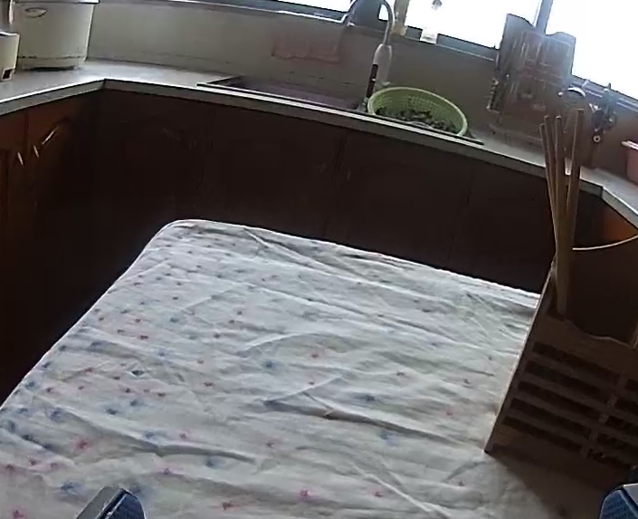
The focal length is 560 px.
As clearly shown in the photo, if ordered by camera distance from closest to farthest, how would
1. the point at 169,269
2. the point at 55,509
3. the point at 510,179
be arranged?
the point at 55,509
the point at 169,269
the point at 510,179

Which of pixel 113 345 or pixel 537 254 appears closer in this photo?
pixel 113 345

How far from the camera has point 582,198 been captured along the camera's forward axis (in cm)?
140.9

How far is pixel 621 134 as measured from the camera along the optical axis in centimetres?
178.7

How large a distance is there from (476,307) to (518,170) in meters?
0.946

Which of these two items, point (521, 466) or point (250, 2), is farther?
point (250, 2)

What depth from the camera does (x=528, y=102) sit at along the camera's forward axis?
1.721m

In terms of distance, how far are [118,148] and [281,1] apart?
948 mm

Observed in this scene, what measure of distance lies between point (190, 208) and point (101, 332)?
1190 millimetres

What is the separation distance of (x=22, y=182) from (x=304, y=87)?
3.484 feet

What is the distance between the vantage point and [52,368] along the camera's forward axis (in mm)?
374

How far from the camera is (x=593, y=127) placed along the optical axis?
1676mm

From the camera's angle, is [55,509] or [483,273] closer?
[55,509]

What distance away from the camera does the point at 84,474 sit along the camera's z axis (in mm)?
290

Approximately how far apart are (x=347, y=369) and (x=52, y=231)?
4.024 ft

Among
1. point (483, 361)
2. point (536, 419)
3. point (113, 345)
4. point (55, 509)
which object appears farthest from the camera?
point (483, 361)

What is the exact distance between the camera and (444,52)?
1.863m

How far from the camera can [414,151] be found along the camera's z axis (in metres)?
1.449

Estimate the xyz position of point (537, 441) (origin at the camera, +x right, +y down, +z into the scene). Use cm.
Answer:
(15.5, 12.8, 36.2)

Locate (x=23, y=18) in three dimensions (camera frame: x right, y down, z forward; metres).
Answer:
(-0.907, -0.756, 1.425)

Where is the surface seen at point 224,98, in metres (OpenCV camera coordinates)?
(-0.255, -0.435, 1.449)

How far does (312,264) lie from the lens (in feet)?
2.062

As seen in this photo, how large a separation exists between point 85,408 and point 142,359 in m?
0.071
